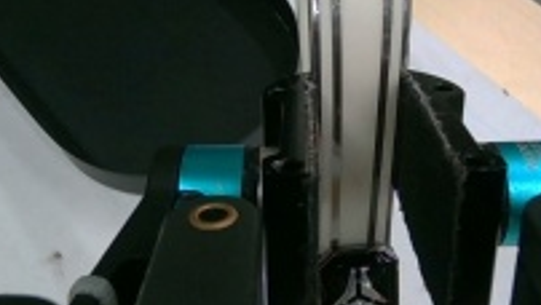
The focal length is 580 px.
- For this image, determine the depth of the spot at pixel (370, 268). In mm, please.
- 120 millimeters
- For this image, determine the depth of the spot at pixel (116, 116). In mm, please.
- 334 millimeters
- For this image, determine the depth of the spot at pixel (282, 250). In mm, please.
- 83 millimeters
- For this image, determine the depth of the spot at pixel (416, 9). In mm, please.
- 382 millimeters
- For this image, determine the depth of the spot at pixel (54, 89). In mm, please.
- 347 millimeters
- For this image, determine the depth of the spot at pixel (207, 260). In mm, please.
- 63 millimeters
